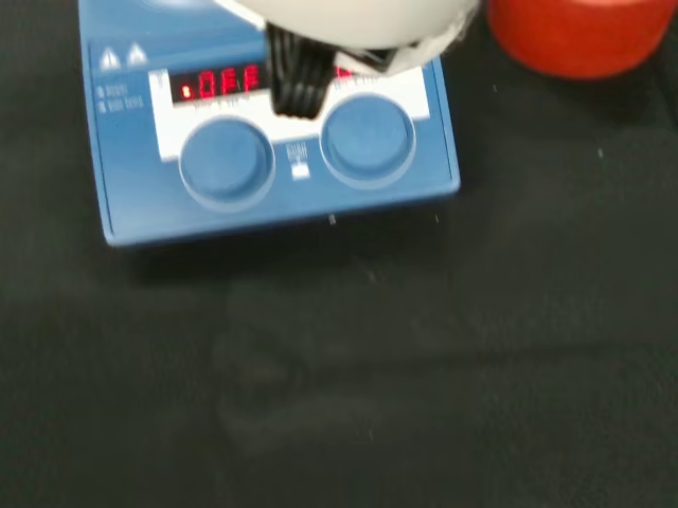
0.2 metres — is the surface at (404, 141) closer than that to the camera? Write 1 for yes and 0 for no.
0
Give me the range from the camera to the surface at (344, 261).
It's about 0.295 metres away.
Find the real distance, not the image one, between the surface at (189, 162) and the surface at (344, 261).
Estimated: 0.081 metres.
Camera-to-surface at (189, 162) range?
Around 0.272 metres.
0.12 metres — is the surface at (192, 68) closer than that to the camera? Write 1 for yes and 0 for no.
0
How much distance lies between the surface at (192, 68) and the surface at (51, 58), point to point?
They're about 0.114 metres apart.
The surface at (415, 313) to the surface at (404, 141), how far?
~0.075 metres
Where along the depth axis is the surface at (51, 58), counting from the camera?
That's 0.357 metres.
